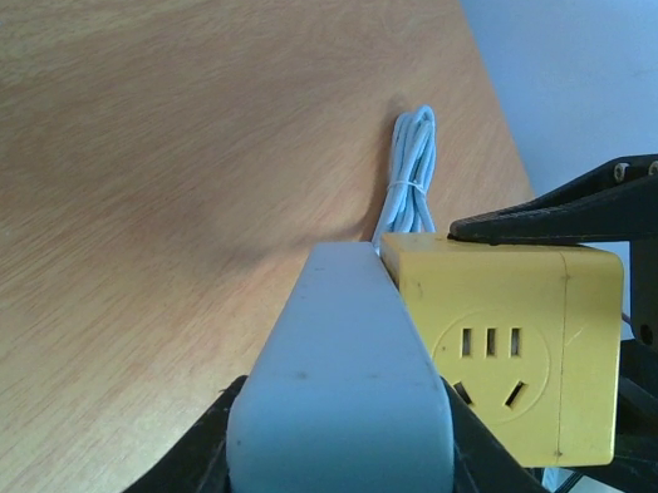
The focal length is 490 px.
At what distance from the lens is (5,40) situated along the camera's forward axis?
0.187m

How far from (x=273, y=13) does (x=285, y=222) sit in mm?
139

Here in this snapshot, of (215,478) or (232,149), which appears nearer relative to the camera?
(215,478)

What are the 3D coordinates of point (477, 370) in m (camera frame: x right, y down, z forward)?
(0.038, 0.032, 0.126)

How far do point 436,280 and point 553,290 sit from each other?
0.030 meters

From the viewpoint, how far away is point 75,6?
21.0 centimetres

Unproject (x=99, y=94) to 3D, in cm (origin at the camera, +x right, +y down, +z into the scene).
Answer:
(-10.0, -6.6, 21.2)

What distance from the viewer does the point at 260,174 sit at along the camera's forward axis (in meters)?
0.278

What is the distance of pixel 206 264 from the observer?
24.1 centimetres

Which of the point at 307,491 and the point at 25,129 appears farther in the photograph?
the point at 25,129

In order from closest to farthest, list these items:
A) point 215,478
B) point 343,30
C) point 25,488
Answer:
point 215,478 → point 25,488 → point 343,30

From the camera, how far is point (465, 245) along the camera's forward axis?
0.138 meters

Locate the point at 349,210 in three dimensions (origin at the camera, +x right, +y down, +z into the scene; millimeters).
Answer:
(14, -25, 336)

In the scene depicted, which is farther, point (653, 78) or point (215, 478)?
point (653, 78)

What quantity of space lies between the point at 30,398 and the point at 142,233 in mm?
76

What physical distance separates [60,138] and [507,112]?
24.38 inches

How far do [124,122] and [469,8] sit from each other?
1.799ft

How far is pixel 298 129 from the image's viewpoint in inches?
12.18

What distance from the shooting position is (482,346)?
0.126 meters

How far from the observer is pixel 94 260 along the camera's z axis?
199 millimetres

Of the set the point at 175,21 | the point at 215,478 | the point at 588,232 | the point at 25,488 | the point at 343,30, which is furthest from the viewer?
the point at 343,30

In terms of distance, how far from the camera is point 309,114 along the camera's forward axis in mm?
321

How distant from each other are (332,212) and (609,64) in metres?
0.483
